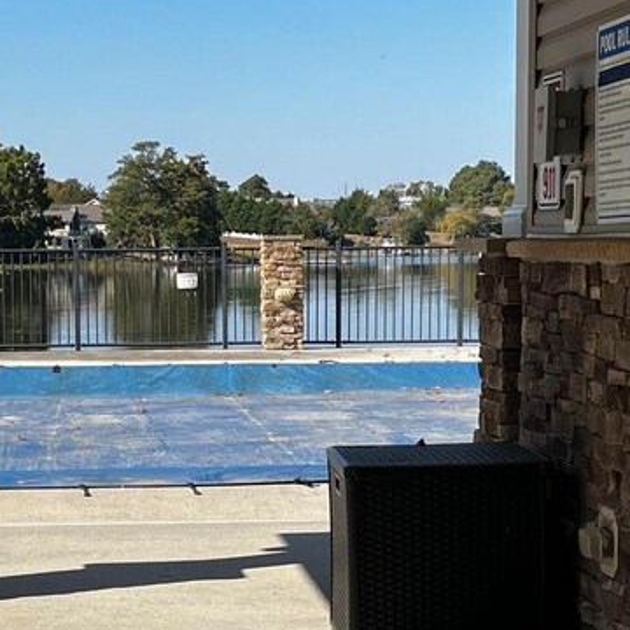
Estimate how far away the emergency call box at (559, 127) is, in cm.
550.4
